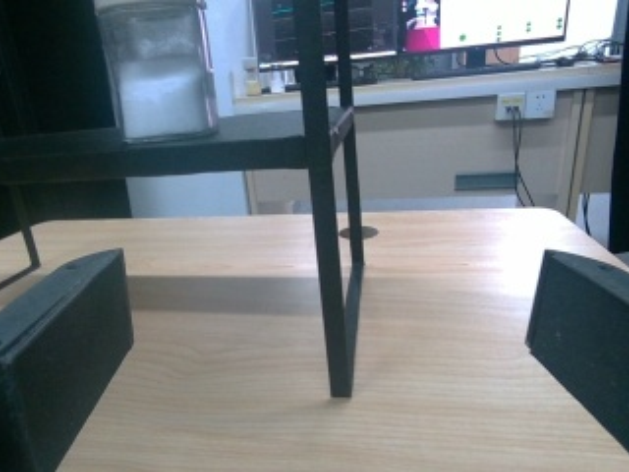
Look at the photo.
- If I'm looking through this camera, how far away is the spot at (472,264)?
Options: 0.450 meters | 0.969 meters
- 0.450 meters
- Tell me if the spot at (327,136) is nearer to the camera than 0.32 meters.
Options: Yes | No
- Yes
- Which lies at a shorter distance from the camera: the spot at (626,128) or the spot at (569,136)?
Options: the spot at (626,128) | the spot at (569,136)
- the spot at (626,128)
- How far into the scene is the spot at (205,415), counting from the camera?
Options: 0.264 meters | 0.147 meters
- 0.264 meters
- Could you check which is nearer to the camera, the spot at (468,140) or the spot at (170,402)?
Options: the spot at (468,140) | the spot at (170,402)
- the spot at (170,402)
